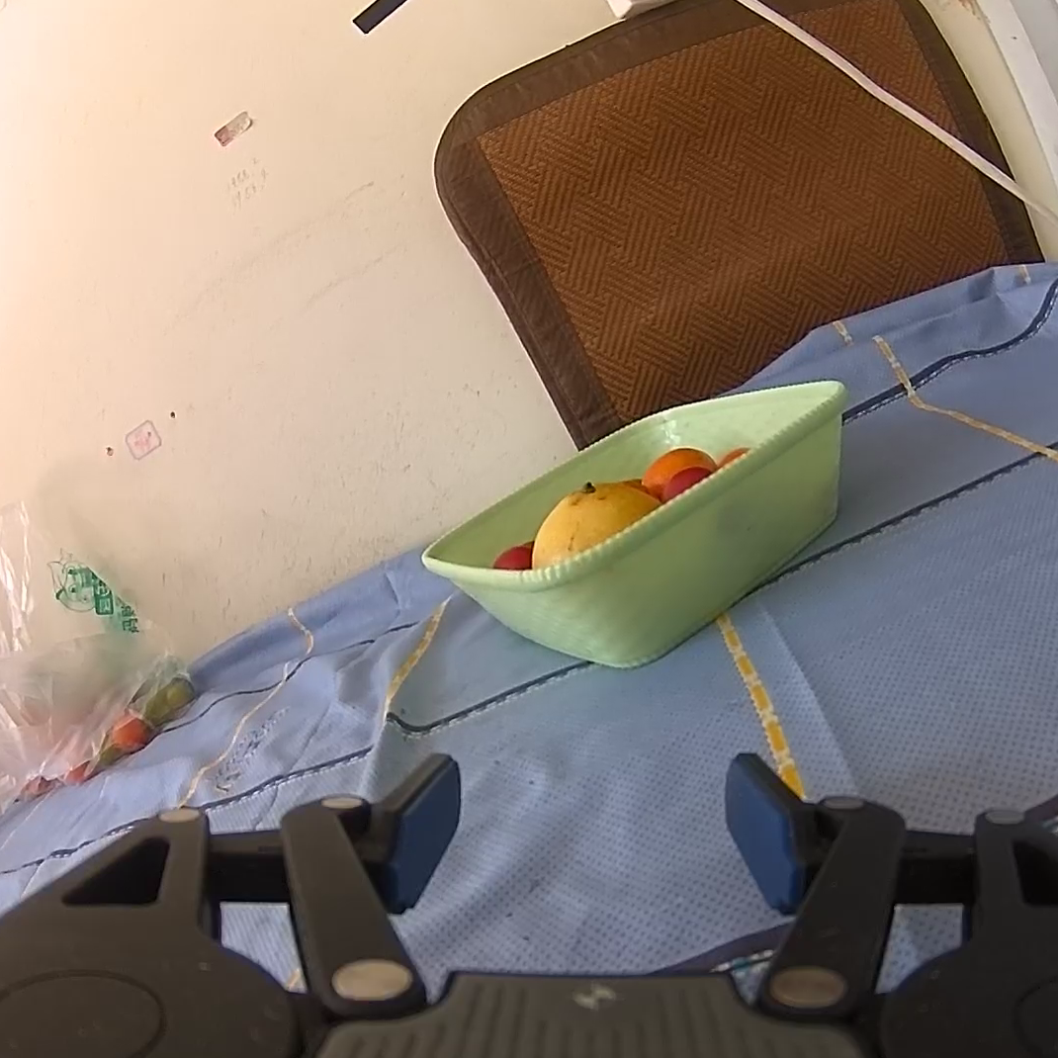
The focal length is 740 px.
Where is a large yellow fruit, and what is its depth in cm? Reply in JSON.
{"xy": [586, 515], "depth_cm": 28.1}
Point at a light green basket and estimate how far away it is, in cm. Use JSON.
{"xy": [625, 600], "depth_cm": 25.9}
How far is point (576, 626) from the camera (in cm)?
27.0
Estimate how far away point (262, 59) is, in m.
0.41
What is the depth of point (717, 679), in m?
0.25
